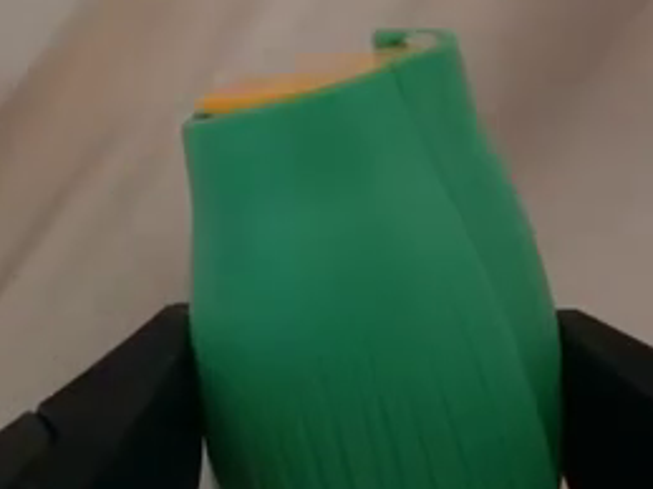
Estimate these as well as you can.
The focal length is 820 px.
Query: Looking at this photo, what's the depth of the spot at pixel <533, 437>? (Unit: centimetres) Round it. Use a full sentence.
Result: Relative to the camera, the spot at pixel <533, 437> sits at a depth of 9 centimetres.
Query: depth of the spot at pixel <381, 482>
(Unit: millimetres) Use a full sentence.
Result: The spot at pixel <381, 482> appears at a camera distance of 83 millimetres.
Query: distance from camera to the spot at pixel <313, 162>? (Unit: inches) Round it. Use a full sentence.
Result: The camera is separated from the spot at pixel <313, 162> by 3 inches.
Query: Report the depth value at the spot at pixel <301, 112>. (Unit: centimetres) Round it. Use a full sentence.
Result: The range from the camera to the spot at pixel <301, 112> is 8 centimetres.
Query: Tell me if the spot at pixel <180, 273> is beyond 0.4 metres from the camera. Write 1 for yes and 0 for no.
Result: 0
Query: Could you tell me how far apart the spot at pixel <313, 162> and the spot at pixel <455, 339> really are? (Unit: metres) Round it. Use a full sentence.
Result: The 3D distance between the spot at pixel <313, 162> and the spot at pixel <455, 339> comes to 0.02 metres.
